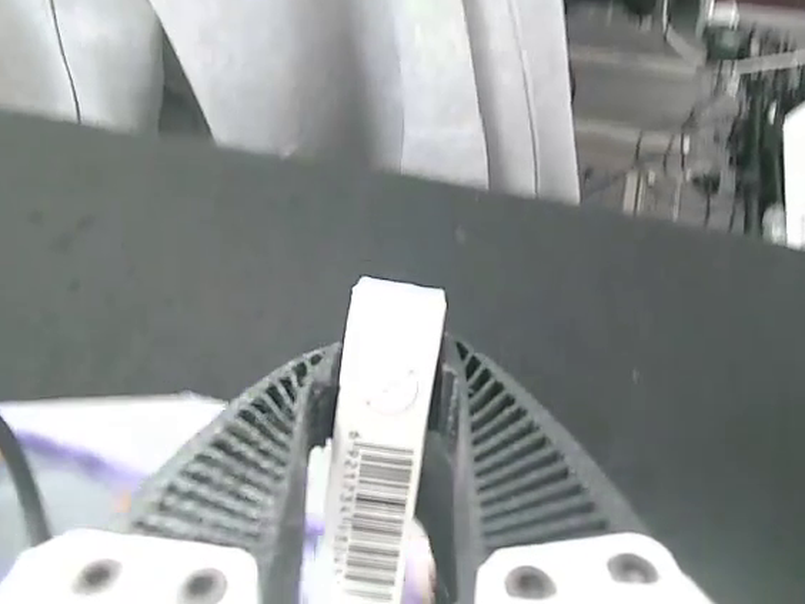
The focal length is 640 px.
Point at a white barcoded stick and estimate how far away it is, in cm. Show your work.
Pixel: (376, 490)
Edge pixels: (333, 437), (422, 451)
Size in pixels = sqrt((422 - 333)^2 + (451 - 437)^2) = 90 px
Physical size ≈ 1.8 cm
Depth = focal length * physical size / size in pixels = 640 * 1.8 / 90 = 12.8 cm
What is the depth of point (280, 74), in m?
0.456
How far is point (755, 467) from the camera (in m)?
0.321
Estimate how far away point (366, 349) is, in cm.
12.7
